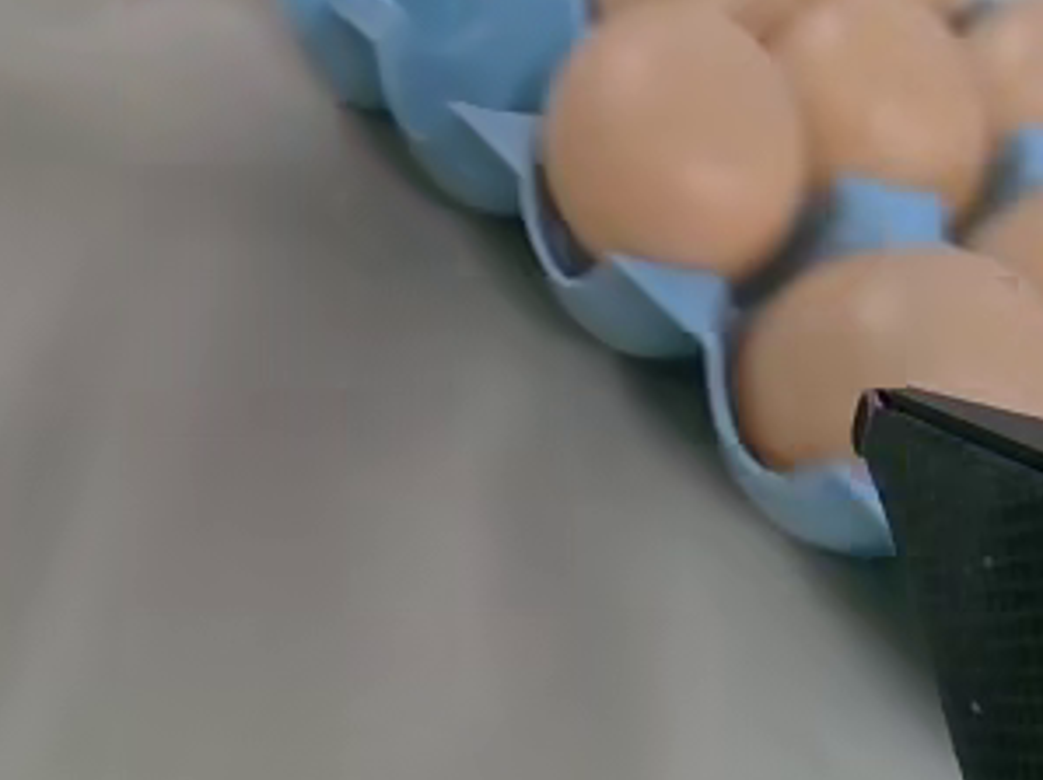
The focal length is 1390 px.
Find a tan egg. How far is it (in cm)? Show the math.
Pixel: (670, 138)
Endpoints: (551, 107), (805, 155)
Size in pixels = sqrt((805 - 551)^2 + (155 - 107)^2) = 258 px
Physical size: about 4.1 cm
Depth = focal length * physical size / size in pixels = 1390 * 4.1 / 258 = 22.1 cm
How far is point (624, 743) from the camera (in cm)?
18.2
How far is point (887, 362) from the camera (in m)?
0.191
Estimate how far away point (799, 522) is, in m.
0.200
